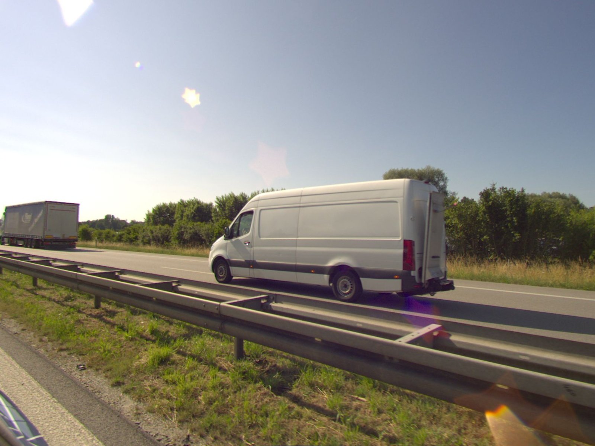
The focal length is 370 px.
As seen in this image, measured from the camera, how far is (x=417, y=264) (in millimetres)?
6867

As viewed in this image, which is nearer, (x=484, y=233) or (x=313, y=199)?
(x=484, y=233)

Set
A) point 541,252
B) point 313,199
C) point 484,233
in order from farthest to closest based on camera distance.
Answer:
point 313,199 > point 484,233 > point 541,252

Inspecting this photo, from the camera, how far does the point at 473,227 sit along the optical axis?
6315mm

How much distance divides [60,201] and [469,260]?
3195cm

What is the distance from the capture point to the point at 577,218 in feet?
18.5

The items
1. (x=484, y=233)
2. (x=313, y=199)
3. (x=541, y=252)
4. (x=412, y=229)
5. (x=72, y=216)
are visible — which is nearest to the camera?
(x=541, y=252)

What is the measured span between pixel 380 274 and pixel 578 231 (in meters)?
3.26

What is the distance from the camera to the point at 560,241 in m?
5.67

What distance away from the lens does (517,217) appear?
5945 mm

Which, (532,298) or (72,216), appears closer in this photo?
(532,298)

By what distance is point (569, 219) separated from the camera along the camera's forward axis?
561cm

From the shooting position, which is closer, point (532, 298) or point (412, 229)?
point (532, 298)

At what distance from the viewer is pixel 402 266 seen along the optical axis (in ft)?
23.2

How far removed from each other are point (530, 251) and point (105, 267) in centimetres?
1569

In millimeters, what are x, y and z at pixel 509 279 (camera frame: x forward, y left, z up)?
(5895, -3366, -868)

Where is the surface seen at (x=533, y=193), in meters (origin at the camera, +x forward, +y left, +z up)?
(5.81, -3.69, 0.45)

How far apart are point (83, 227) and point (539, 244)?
33004mm

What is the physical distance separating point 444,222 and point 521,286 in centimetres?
157

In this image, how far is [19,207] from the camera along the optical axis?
35.8 m

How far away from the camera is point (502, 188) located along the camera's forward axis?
6142 mm

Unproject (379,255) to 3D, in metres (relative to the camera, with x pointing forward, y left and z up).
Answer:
(7.43, -1.64, -0.63)

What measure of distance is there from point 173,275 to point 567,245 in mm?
11103
